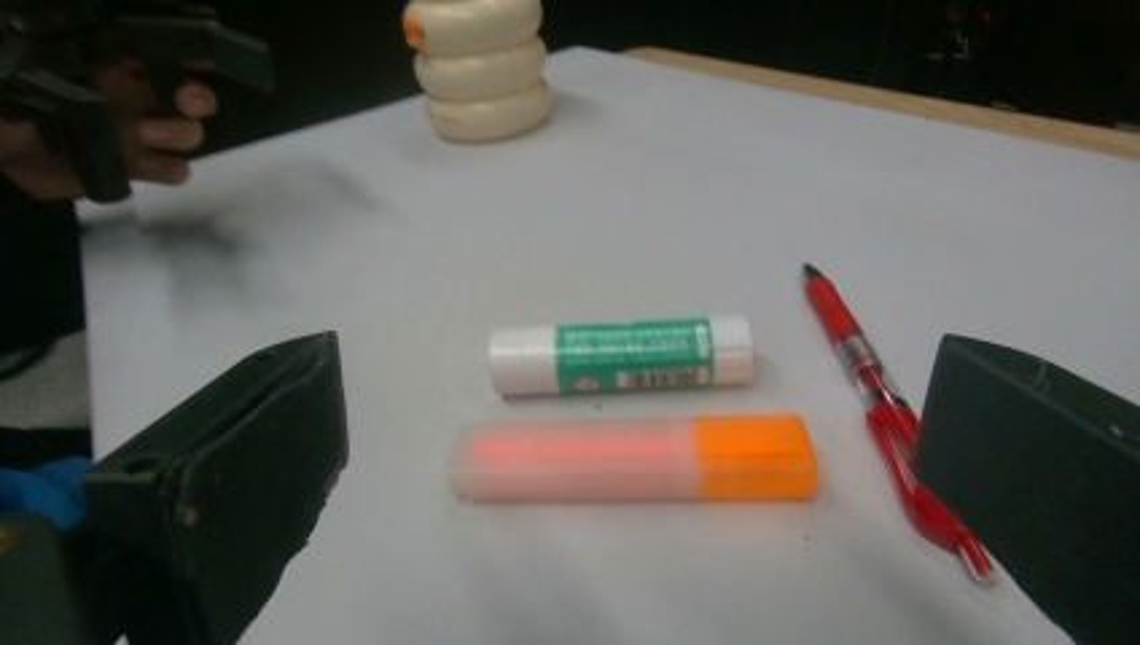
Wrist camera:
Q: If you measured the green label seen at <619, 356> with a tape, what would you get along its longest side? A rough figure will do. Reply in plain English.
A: The estimated length of the green label seen at <619, 356> is 5 cm.
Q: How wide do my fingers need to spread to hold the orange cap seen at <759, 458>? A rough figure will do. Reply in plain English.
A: The width across the orange cap seen at <759, 458> works out to 3 cm.
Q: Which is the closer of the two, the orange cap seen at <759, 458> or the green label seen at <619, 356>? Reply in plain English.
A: Comparing the orange cap seen at <759, 458> and the green label seen at <619, 356>, the smaller distance from the camera belongs to the orange cap.
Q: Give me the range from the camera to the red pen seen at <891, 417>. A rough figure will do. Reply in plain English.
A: From the viewpoint of this photo, the red pen seen at <891, 417> is 19 cm away.
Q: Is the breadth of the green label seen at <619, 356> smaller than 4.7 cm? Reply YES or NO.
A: YES
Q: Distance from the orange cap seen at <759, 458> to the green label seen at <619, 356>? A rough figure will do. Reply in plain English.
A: The segment joining the green label seen at <619, 356> and the orange cap seen at <759, 458> has a length of 6 cm.
